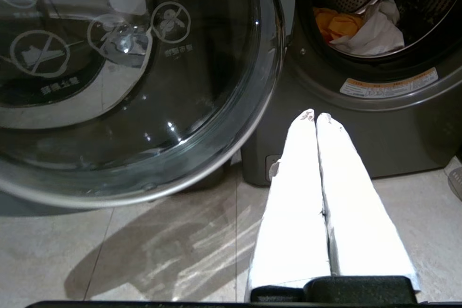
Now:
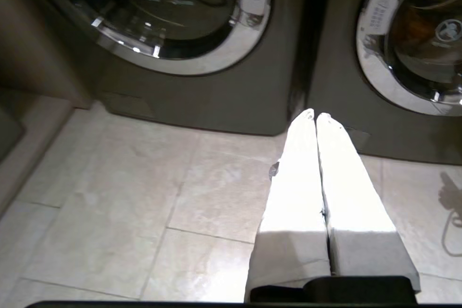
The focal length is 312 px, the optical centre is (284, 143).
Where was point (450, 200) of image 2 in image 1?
[438, 211]
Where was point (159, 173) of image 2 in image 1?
[54, 275]
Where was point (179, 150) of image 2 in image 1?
[84, 236]
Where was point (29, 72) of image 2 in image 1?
out of view
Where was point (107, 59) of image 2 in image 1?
out of view
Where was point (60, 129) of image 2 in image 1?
out of view
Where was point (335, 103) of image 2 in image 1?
[273, 123]
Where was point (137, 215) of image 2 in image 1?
out of view
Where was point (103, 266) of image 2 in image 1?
out of view
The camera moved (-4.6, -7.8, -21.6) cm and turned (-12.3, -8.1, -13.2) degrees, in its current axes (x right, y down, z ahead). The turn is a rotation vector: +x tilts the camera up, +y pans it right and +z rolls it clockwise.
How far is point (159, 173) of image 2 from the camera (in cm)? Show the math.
In image 1: (54, 275)
Lens distortion: small
Without the rotation = (54, 275) rotated by (12.3, 8.1, 13.2) degrees = (111, 151)
Shift in x = 111 − 159 = -48 px
Pixels from centre = 111 − 284 = -173 px
Depth = (focal length × move right − pixels from centre × move ahead) / shift = (312 × (-4.6) − (-173) × (-21.6)) / (-48) = (-1435.2 − 3736.8) / (-48) = -5172 / (-48) = 107.8 cm
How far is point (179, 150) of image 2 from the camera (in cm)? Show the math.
In image 1: (84, 236)
Lens distortion: small
Without the rotation = (84, 236) rotated by (12.3, 8.1, 13.2) degrees = (138, 125)
Shift in x = 138 − 179 = -41 px
Pixels from centre = 138 − 284 = -146 px
Depth = (focal length × move right − pixels from centre × move ahead) / shift = (312 × (-4.6) − (-146) × (-21.6)) / (-41) = (-1435.2 − 3153.6) / (-41) = -4588.8 / (-41) = 111.9 cm
